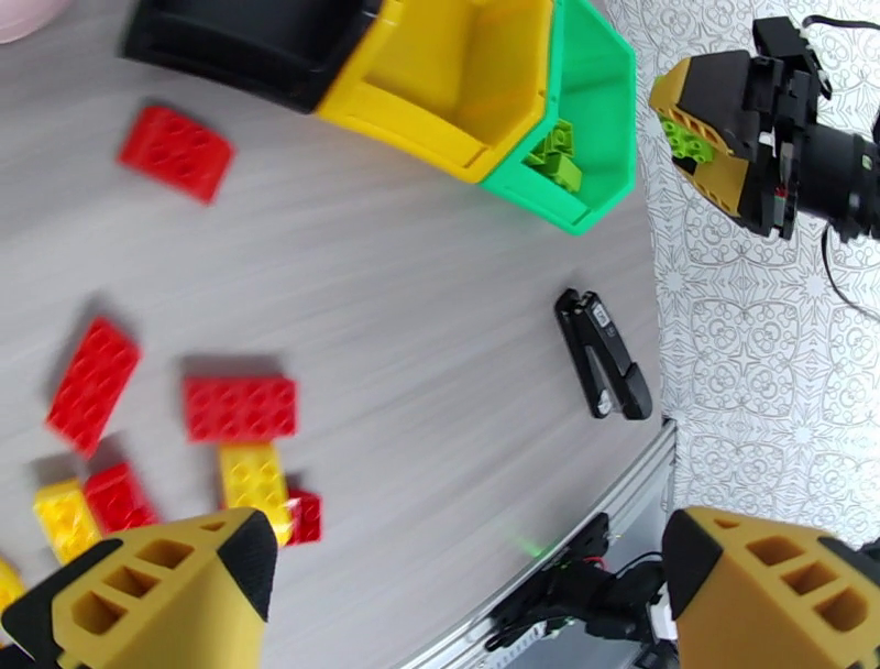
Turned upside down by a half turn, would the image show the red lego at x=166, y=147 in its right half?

Yes

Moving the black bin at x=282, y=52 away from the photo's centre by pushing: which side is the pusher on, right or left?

Right

